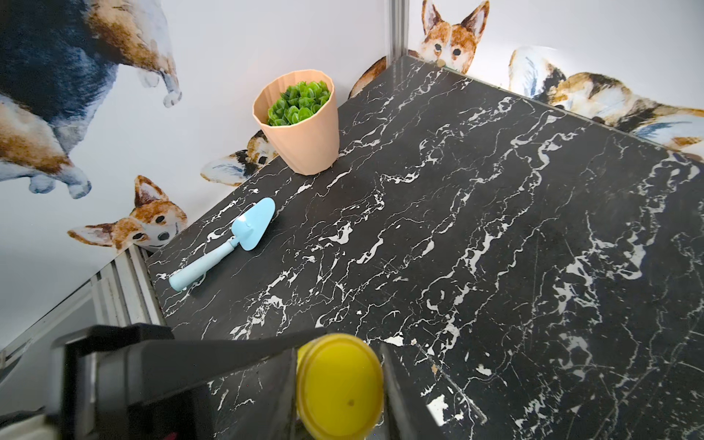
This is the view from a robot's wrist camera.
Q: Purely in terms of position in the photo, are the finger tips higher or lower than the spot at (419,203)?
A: lower
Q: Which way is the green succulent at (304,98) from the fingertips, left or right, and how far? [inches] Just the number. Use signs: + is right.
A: -2.3
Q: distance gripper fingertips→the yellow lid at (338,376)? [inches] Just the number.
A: 0.4
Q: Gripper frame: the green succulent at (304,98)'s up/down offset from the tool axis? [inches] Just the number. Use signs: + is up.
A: 3.1
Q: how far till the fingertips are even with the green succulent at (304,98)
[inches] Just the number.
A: 12.9
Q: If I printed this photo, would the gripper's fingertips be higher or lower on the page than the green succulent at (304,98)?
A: lower
